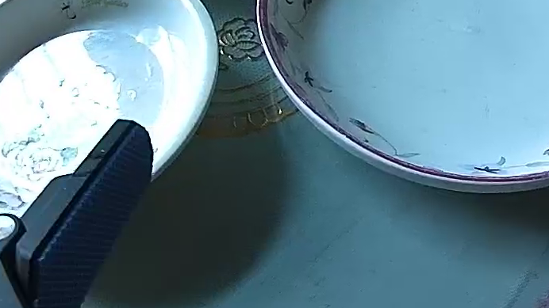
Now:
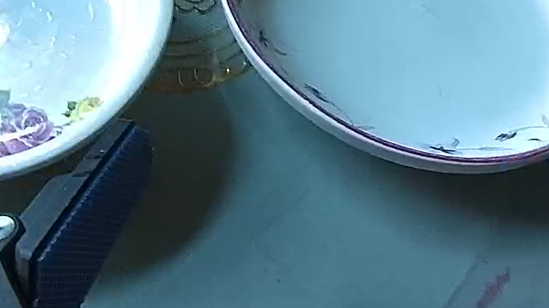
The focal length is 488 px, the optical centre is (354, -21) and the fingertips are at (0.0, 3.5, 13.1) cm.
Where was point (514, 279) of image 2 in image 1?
out of view
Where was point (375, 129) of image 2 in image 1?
[418, 156]
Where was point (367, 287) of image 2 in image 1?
out of view
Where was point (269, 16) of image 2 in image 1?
[314, 56]
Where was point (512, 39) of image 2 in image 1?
out of view
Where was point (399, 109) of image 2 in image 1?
[443, 132]
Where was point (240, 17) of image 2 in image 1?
[283, 60]
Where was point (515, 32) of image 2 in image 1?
out of view
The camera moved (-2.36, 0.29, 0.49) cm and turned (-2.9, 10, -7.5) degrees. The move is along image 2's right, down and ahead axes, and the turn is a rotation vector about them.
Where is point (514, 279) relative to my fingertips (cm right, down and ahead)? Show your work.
In image 1: out of view, so can't triangulate
Depth by eye ≈ 15.4 cm
Right of the camera ≈ 6.2 cm
Down from the camera ≈ 11.5 cm
From the fingertips = (right, down, depth) − fingertips = (6.2, 11.5, 15.4) − (0.0, 3.5, 13.1) = (6.2, 8.0, 2.3) cm
Between the fingers? no
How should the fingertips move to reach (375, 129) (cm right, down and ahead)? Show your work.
In image 1: (418, 156)
Lens distortion: small
Without the rotation = (418, 156) rotated by (2.9, -10, 7.5) degrees = (311, 129)
Parallax in x = 311 − 375 = -64 px
Pixels from centre = 311 − 354 = -43 px
Depth = (focal length × move right − pixels from centre × move ahead) ÷ parallax = (488 × (-2.36) − (-43) × 0.49) ÷ (-64) = (-1151.68 − (-21.07)) ÷ (-64) = -1130.61 ÷ (-64) = 17.7 cm
Right of the camera ≈ 0.8 cm
Down from the camera ≈ 5.6 cm
From the fingertips = (right, down, depth) − fingertips = (0.8, 5.6, 17.7) − (0.0, 3.5, 13.1) = (0.8, 2.1, 4.6) cm
Between the fingers? no
